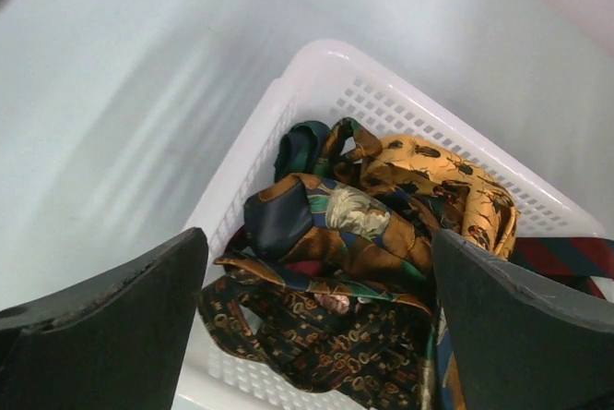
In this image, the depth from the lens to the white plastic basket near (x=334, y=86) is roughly 31.4 centimeters.
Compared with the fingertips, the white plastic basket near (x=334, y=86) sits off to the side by 1.3 centimeters to the right.
